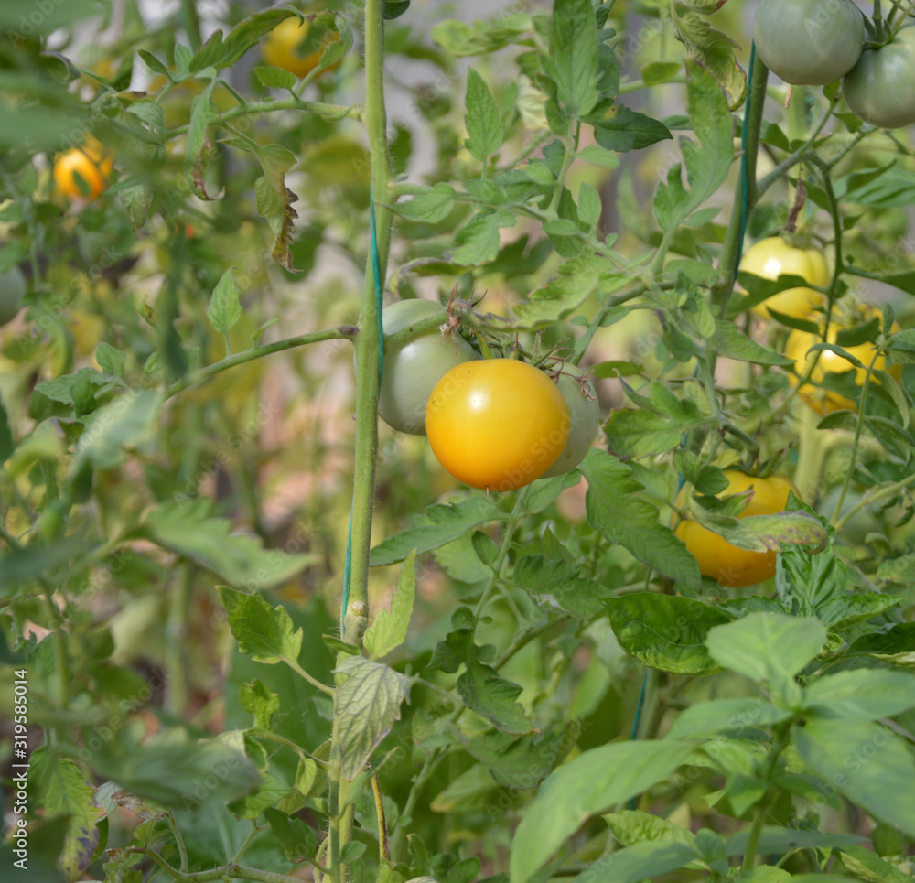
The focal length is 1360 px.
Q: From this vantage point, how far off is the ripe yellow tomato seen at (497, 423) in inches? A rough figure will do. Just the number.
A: 23
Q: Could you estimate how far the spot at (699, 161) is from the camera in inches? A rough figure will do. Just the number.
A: 25
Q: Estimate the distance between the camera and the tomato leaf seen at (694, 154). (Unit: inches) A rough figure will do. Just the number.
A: 25
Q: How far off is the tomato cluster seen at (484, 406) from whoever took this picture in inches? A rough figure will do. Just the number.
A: 24
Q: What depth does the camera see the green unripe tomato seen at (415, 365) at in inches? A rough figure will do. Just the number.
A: 25
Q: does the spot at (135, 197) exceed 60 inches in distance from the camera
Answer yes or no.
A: no
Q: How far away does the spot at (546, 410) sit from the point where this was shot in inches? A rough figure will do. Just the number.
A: 24
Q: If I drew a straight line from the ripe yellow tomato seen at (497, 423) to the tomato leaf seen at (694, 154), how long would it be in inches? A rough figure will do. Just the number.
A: 6
